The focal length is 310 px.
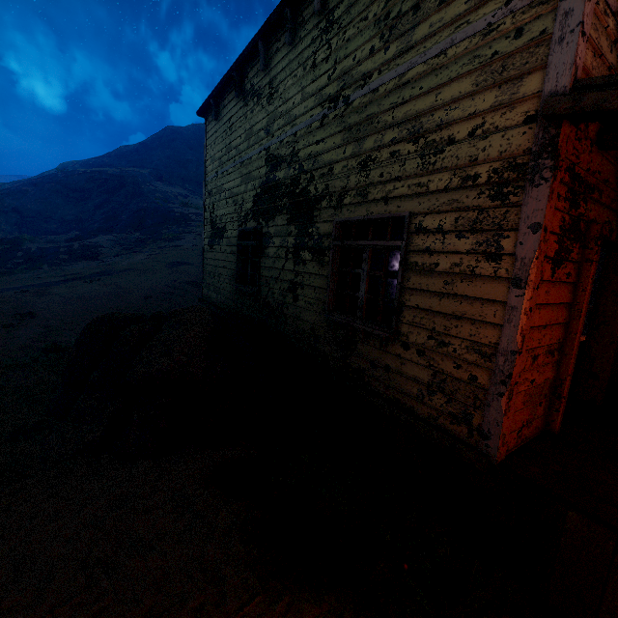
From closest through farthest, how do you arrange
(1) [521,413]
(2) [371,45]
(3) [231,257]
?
(1) [521,413], (2) [371,45], (3) [231,257]

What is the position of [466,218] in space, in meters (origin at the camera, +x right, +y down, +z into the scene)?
(1.57, -0.90, 3.07)

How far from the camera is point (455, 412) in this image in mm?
3221

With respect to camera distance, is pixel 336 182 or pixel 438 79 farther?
pixel 336 182

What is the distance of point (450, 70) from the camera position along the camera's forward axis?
3170 millimetres

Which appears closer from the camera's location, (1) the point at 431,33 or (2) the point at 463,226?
(2) the point at 463,226

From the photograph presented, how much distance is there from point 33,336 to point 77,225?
26.9 meters

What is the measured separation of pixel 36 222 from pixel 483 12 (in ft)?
125

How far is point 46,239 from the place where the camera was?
25.1m

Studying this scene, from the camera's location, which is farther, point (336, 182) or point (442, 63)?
point (336, 182)

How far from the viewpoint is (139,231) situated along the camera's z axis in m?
26.5

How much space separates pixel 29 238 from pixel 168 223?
34.2 feet

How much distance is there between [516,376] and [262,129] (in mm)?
6669

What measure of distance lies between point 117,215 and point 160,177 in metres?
12.4

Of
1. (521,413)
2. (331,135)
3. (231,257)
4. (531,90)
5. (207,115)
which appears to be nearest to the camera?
(531,90)

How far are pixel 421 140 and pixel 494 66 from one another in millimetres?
850

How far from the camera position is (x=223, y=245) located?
9.04m

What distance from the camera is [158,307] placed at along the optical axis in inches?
532

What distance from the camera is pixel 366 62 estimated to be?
414 cm

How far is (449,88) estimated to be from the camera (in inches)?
125

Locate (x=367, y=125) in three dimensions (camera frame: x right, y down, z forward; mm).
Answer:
(785, -2472, 4152)

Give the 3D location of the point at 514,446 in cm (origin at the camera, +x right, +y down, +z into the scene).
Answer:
(207, 139, 312)

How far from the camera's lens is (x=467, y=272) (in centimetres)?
307
